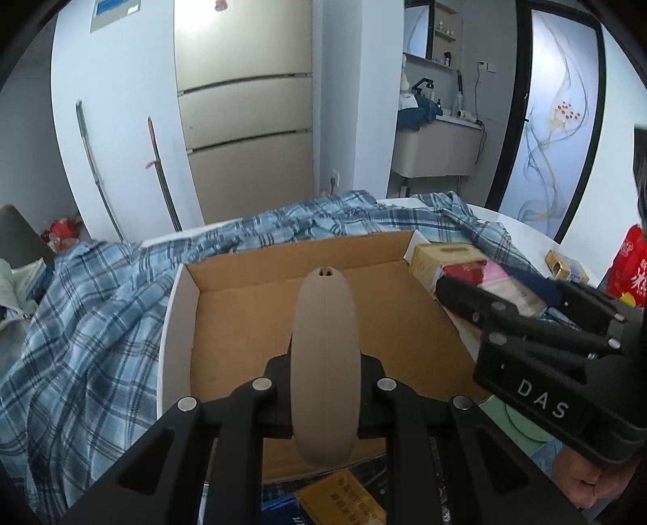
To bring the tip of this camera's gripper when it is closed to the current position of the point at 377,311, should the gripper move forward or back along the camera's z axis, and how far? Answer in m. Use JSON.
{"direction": "forward", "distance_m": 0.088}

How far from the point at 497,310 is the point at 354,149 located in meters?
1.236

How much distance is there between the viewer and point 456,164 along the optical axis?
139.4cm

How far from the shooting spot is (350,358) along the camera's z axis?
6.8cm

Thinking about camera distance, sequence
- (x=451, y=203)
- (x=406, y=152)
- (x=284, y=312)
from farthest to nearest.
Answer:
(x=406, y=152) → (x=451, y=203) → (x=284, y=312)

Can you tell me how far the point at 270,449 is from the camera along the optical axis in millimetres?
123

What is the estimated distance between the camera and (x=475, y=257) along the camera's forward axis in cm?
14.5

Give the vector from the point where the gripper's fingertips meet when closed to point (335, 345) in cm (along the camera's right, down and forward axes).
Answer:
(0.4, -1.4, -6.0)

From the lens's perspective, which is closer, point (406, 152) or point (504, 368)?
point (504, 368)

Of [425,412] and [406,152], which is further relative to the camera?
[406,152]

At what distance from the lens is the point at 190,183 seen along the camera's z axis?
126.9 cm

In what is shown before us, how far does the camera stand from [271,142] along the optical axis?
0.880 m

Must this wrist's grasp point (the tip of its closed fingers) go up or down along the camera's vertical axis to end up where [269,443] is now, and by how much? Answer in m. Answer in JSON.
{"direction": "down", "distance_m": 0.072}

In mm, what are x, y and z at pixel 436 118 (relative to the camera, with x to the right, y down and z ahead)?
(630, -860, 1088)

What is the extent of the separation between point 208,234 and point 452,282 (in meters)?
0.286

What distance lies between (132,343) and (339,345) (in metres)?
0.221

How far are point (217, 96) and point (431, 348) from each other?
0.978 m

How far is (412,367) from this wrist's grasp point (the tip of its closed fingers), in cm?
9.2

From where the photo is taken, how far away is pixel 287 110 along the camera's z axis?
0.814 meters

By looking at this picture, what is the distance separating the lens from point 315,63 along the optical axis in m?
1.077

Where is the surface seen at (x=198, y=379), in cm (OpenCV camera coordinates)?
(-9.6, 8.2, 16.1)

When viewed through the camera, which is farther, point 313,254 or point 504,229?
point 504,229

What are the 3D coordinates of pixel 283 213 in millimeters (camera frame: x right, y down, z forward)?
(-56, -83, 341)

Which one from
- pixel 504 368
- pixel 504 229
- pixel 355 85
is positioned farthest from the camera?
pixel 355 85

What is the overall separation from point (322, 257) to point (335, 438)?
0.190 metres

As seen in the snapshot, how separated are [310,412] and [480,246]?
0.271 metres

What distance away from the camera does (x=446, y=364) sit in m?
0.176
